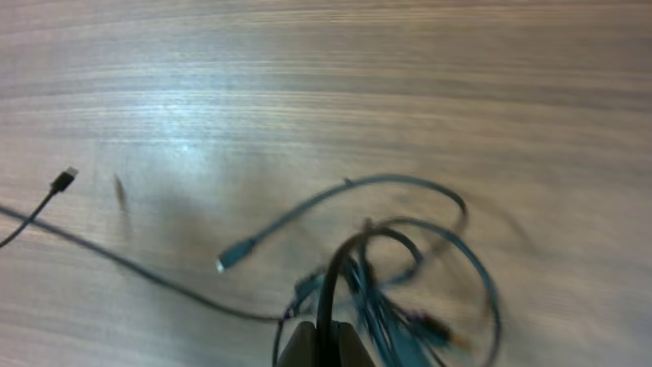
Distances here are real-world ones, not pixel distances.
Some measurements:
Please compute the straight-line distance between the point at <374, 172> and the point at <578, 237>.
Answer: ~14.0 cm
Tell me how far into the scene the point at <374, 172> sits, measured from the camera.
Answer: ~29.5 cm
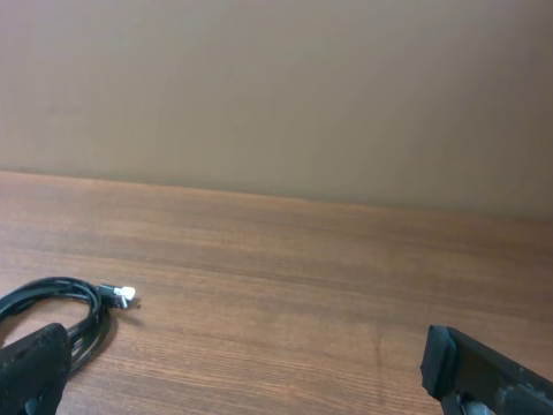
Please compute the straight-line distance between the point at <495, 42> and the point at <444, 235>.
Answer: ~27.6 cm
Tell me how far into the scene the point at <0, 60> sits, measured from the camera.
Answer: ~58.7 cm
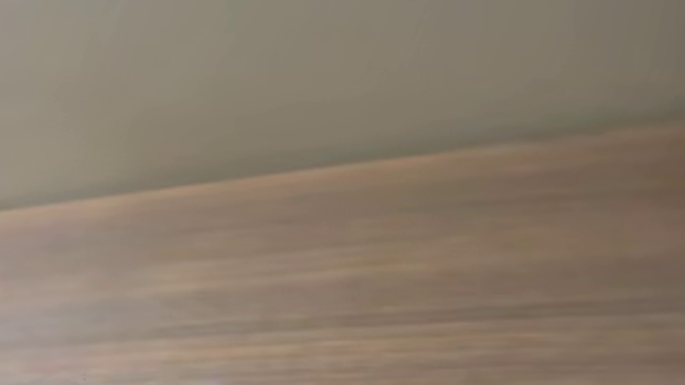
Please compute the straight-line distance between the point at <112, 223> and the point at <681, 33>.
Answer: ~48.0 cm
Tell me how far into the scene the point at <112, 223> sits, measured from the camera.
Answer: ~64.1 cm
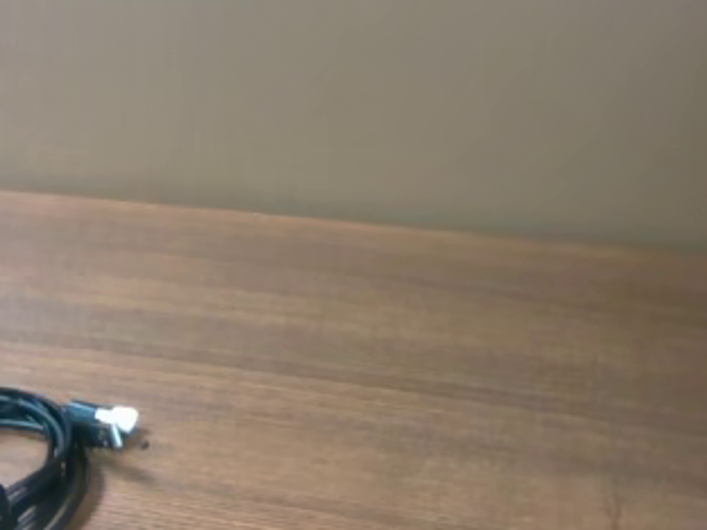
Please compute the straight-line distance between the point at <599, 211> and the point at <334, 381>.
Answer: ~30.7 cm
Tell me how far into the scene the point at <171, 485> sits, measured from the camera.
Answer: ~35.8 cm
